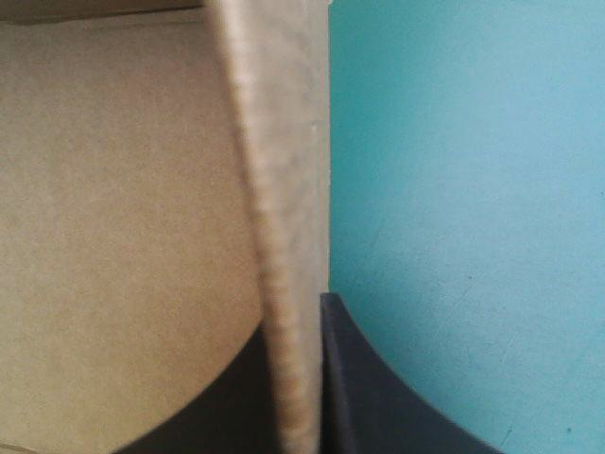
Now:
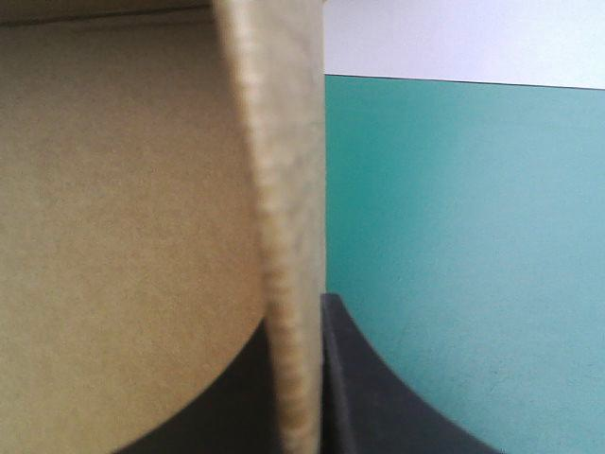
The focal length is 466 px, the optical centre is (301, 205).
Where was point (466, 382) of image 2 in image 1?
[438, 287]
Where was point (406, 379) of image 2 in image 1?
[376, 283]
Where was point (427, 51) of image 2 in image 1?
out of view
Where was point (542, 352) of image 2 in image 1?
[521, 259]
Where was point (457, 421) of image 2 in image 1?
[424, 325]
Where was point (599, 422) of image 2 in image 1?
[574, 331]
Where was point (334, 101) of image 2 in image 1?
out of view
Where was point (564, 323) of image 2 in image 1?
[548, 230]
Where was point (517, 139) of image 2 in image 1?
[521, 23]
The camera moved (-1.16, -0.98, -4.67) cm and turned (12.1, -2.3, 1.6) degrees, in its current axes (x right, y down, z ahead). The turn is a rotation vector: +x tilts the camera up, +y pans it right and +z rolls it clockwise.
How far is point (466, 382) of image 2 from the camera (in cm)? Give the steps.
Match in image 1: (438, 287)
Lens distortion: small
Corrected for the turn = (438, 287) rotated by (-12.1, 2.3, -1.6) degrees = (472, 391)
Disparity in y = 391 − 382 = 9 px, too small to triangulate
Depth by eye ≈ 38.5 cm
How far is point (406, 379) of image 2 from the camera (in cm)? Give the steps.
Match in image 1: (376, 283)
Lens distortion: small
Corrected for the turn = (376, 283) rotated by (-12.1, 2.3, -1.6) degrees = (404, 388)
Disparity in y = 388 − 379 = 9 px, too small to triangulate
Depth by eye ≈ 40.0 cm
